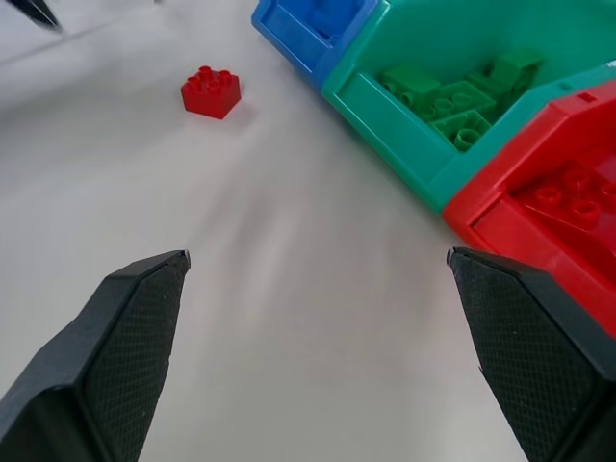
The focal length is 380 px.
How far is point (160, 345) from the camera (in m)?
0.080
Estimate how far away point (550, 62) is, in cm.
26.3
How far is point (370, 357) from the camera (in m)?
0.163
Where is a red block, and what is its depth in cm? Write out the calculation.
Location: (212, 90)
Edges: (182, 85), (240, 98)
Apparent span = √((240 - 182)² + (98 - 85)²) = 59 px
Actual span ≈ 4.1 cm
Depth = focal length × actual span / apparent span = 380 × 4.1 / 59 = 26.4 cm
